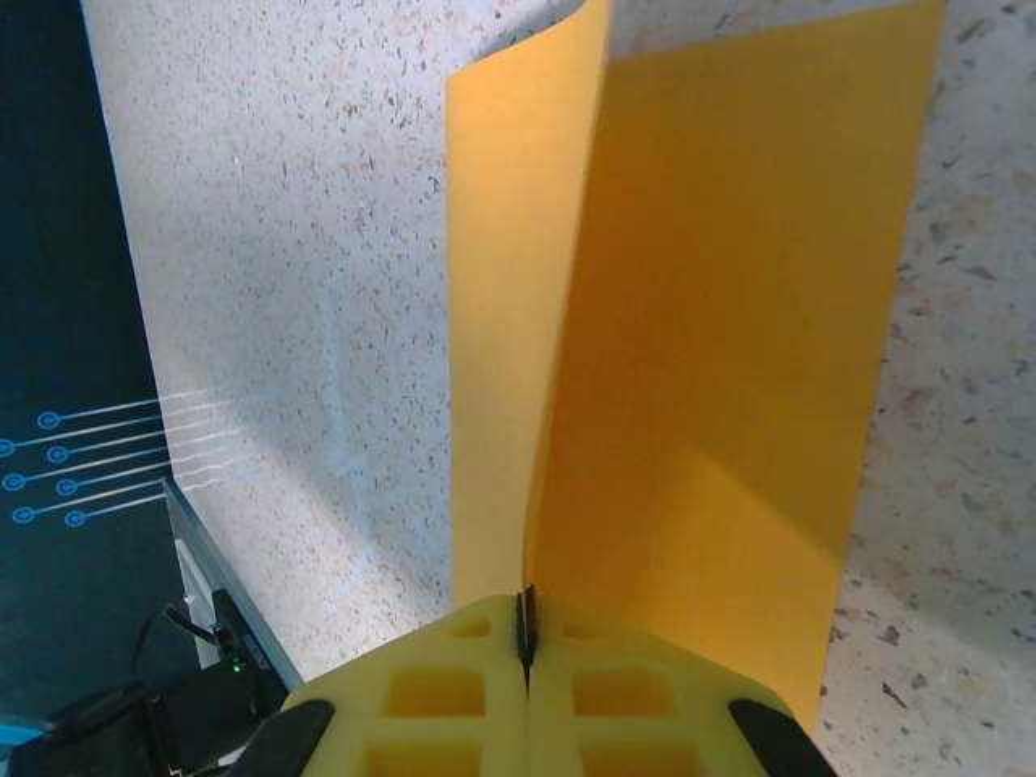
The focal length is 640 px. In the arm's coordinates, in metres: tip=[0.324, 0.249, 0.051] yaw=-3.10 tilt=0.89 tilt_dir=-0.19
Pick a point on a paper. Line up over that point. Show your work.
Paper: at (677, 219)
Where the gripper would land: (698, 539)
Offset right in the image ~ -0.008 m
Offset up in the image ~ 0.057 m
Image right, in the arm's axes = (cos(yaw), sin(yaw)) = (cos(-3.10), sin(-3.10)) = (-0.999, -0.042)
Image up, in the arm's axes = (-sin(yaw), cos(yaw)) = (0.042, -0.999)
Move = offset right * image right + offset up * image up = -0.008 * (-0.999, -0.042) + 0.057 * (0.042, -0.999) = (0.010, -0.057) m
New position = tip + move = (0.324, 0.249) + (0.010, -0.057) = (0.334, 0.192) m
Length of the move = sqrt(0.010**2 + (-0.057)**2) = 0.058 m
Lined up to begin with (within 0.02 m)? 0.058 >= 0.02, so no
